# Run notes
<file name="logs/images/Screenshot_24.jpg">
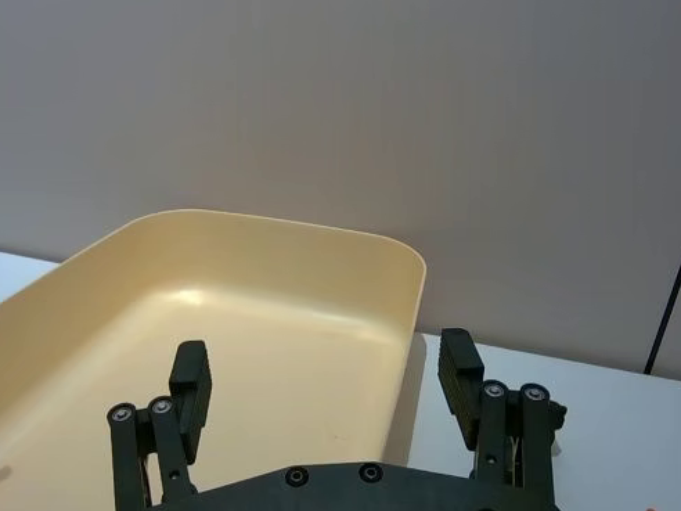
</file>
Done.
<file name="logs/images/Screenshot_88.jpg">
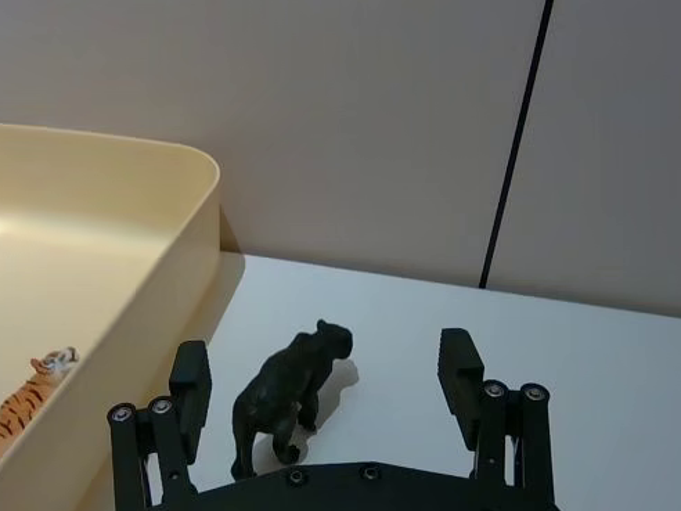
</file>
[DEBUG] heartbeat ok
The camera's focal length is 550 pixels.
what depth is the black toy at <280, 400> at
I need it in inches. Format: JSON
{"estimate_in": 9.6}

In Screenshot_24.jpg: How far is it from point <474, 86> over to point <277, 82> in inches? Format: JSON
{"estimate_in": 5.8}

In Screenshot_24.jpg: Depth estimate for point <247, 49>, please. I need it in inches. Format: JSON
{"estimate_in": 16.2}

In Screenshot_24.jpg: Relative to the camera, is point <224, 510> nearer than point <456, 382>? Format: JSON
{"estimate": true}

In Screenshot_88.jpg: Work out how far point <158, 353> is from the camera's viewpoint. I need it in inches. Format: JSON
{"estimate_in": 11.5}

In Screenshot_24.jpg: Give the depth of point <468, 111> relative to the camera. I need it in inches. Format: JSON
{"estimate_in": 15.5}

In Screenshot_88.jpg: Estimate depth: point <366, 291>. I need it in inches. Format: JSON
{"estimate_in": 15.2}

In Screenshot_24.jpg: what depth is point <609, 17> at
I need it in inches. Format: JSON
{"estimate_in": 13.7}

